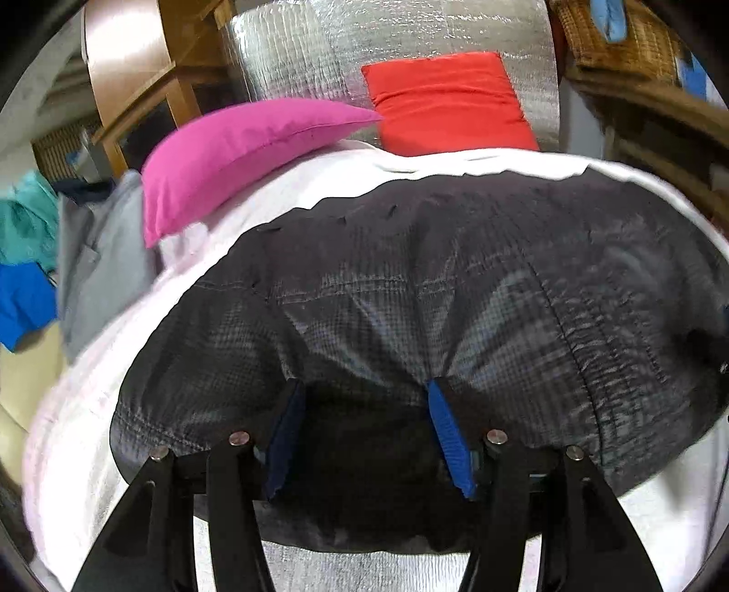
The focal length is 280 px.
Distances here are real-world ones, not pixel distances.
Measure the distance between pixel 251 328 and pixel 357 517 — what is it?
0.362ft

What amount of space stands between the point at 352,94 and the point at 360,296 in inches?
30.51

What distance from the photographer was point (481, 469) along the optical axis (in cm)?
6.4

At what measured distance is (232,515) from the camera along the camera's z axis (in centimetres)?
4.5

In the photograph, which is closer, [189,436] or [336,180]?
[189,436]

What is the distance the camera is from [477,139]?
0.498 m

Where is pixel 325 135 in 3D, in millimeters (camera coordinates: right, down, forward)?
(-59, -258, 349)

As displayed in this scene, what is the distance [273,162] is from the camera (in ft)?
1.115

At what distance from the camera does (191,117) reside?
0.480m

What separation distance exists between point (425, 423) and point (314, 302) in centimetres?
8.9

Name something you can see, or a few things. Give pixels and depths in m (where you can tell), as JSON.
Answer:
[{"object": "dark checked garment", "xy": [433, 291], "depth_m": 0.145}, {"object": "red pillow", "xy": [449, 105], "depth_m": 0.503}, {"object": "foil panel", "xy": [318, 54]}, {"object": "white sheet", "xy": [346, 181], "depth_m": 0.389}, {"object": "pink pillow", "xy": [237, 150], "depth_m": 0.294}]

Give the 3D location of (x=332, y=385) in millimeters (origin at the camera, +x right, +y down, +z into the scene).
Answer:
(-15, 34, 124)

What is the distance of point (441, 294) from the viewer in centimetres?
14.2

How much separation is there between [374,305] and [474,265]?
0.059 m

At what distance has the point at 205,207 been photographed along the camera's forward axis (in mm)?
312

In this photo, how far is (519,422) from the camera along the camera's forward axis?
9.1cm

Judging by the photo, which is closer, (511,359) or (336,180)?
(511,359)

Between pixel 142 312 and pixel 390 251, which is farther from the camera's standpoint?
pixel 142 312
